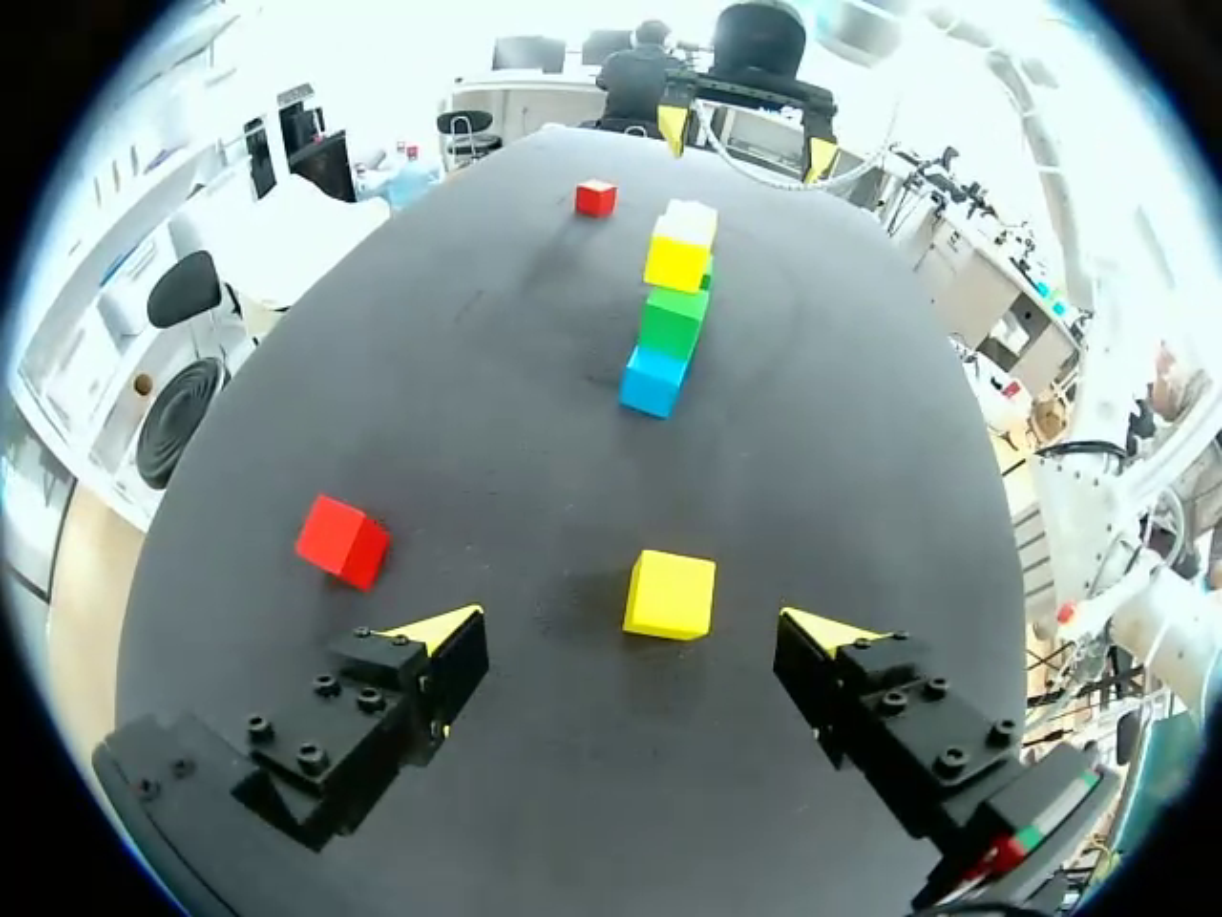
Input: If the lens is focused on the red cube at [340, 539], should I tell the photographer to turn the focus farther or nearer to sharpen the blue cube at [652, 383]?
Output: farther
Input: Passing an item from the spot of the red cube at [340, 539] to the spot of the yellow cube at [673, 587], which image direction does it move: right or left?
Output: right
Input: Pulled directly away from the camera, would the blue cube at [652, 383] lead the way ahead of the red cube at [340, 539]?
Output: yes
Input: Suppose a detector swapped the horizontal pixel positions of the red cube at [340, 539] and the green cube at [673, 319], with x growing rightward. Would the x-value it gives the red cube at [340, 539] be too large or too small?
Output: too large
